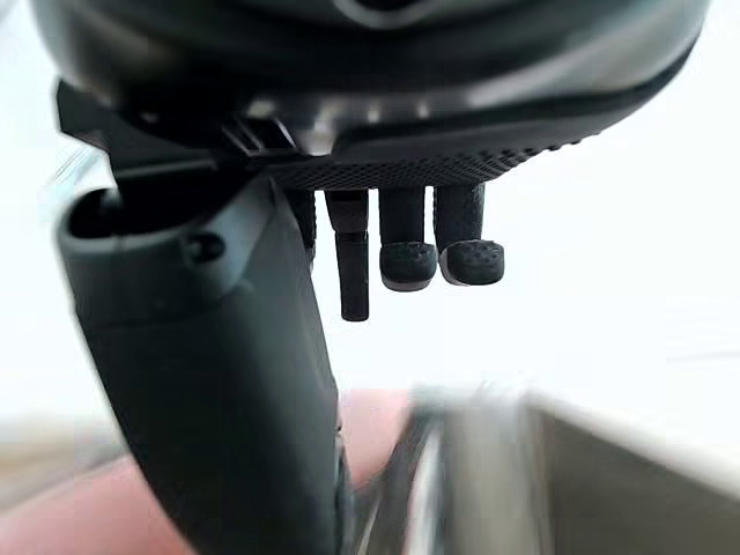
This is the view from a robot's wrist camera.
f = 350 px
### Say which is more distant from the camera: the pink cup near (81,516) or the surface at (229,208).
The pink cup near (81,516)

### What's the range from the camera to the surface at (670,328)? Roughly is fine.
41 centimetres

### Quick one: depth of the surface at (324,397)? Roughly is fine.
7 centimetres

